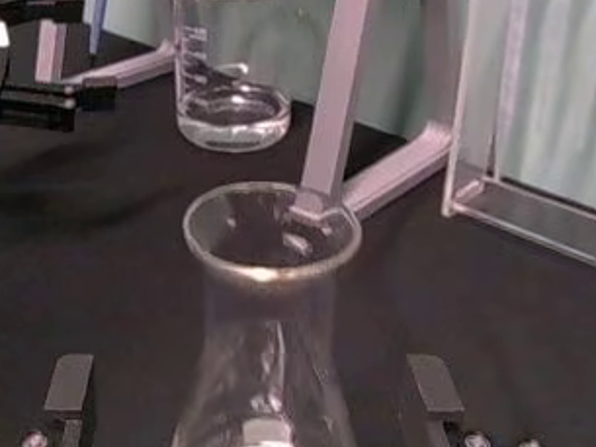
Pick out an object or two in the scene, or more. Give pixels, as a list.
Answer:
- flask [258, 408]

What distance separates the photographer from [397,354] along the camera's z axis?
38.6 cm

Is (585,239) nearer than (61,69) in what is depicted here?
Yes

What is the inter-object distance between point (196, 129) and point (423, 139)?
162mm

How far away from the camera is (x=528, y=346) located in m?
0.395

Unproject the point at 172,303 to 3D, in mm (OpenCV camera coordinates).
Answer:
(-66, 42, 409)

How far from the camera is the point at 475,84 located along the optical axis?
46.0cm

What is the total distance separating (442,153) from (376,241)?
0.347 ft

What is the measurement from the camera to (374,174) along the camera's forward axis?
1.659 feet

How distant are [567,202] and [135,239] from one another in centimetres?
27.5

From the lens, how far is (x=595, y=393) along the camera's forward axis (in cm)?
37.2

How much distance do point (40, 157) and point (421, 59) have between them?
0.930 feet

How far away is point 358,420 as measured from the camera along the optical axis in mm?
350

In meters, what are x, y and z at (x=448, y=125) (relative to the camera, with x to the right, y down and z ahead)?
(0.103, -0.068, 0.542)

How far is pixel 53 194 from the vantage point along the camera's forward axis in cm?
49.7

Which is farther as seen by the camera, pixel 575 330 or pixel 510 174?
pixel 510 174

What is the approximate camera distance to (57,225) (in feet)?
1.527

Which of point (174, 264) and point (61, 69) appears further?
point (61, 69)
